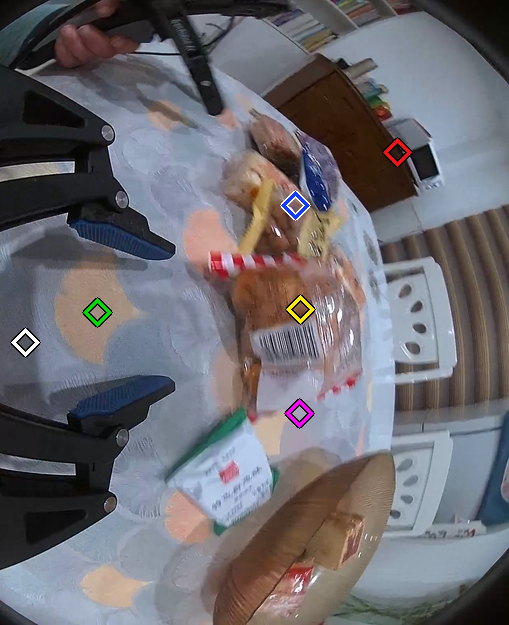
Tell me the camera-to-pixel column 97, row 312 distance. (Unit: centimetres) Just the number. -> 11.1
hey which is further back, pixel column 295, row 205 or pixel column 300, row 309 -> pixel column 295, row 205
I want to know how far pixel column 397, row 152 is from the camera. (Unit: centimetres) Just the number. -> 92.8
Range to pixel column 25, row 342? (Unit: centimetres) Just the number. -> 8.3
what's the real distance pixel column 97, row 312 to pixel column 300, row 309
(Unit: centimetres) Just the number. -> 11.1
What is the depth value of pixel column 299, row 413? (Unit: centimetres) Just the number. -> 19.4
